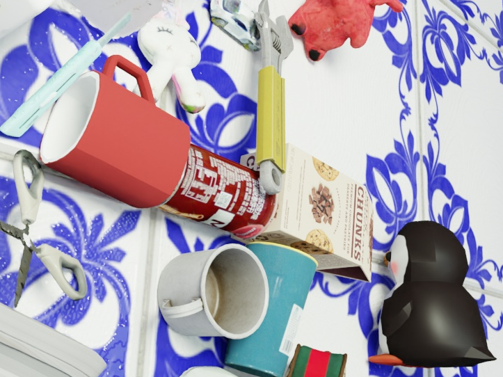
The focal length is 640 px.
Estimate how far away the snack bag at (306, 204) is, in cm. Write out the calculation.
Edges: (254, 238), (370, 279)
Real size ≈ 14.0 cm
Size in pixels = √((370 - 254)² + (279 - 238)²) = 123 px
Depth = focal length · real size / size in pixels = 640 · 14.0 / 123 = 72.8 cm
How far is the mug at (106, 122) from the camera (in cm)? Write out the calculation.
Edges: (54, 105), (185, 167)
Real size ≈ 12.4 cm
Size in pixels = √((185 - 54)² + (167 - 105)²) = 145 px
Depth = focal length · real size / size in pixels = 640 · 12.4 / 145 = 54.7 cm
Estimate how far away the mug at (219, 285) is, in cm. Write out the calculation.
Edges: (157, 292), (269, 292)
Real size ≈ 10.2 cm
Size in pixels = 269 - 157 = 112 px
Depth = focal length · real size / size in pixels = 640 · 10.2 / 112 = 58.3 cm
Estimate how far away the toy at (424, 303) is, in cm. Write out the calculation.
Edges: (429, 220), (429, 367)
Real size ≈ 18.5 cm
Size in pixels = 367 - 220 = 147 px
Depth = focal length · real size / size in pixels = 640 · 18.5 / 147 = 80.5 cm
